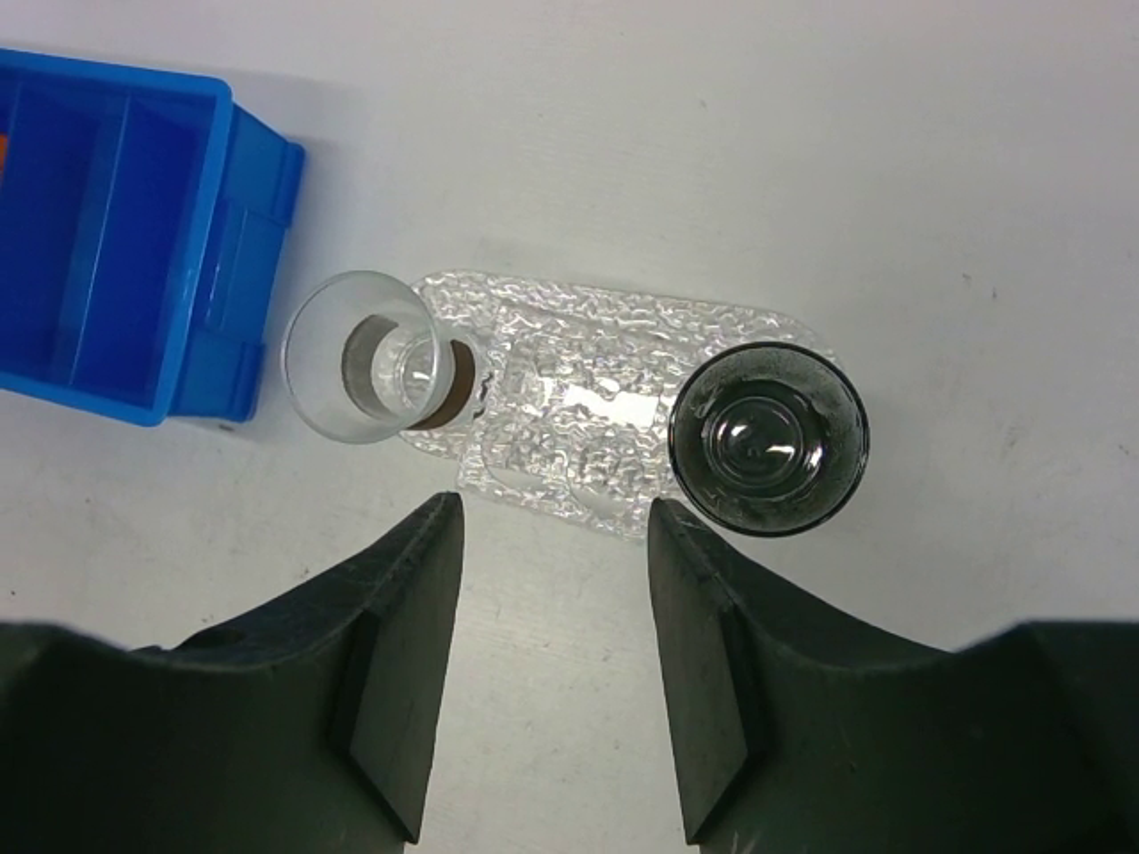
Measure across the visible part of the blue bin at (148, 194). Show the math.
True size ≈ 19.8 cm
Edge pixels: (110, 414), (156, 72)
Size in pixels = √((156 - 110)² + (414 - 72)²) = 345 px
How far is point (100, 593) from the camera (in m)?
0.493
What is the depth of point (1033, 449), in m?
0.374
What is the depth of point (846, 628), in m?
0.078
